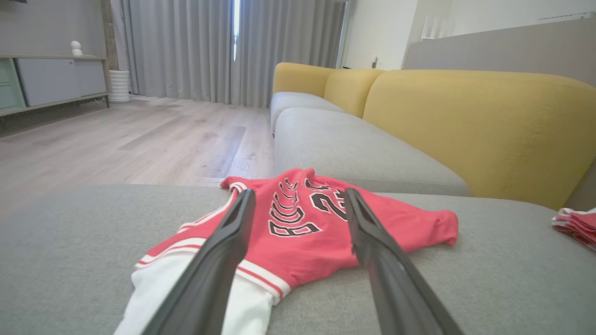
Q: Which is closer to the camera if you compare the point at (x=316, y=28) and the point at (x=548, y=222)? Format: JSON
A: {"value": "point at (x=548, y=222)"}
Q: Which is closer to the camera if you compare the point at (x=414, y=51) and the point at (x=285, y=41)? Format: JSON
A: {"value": "point at (x=414, y=51)"}
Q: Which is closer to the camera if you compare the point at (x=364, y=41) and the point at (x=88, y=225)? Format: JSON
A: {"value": "point at (x=88, y=225)"}
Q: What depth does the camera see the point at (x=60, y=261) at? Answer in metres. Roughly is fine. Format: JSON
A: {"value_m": 0.2}
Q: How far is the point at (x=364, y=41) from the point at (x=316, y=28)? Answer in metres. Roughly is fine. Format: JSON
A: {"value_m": 1.1}
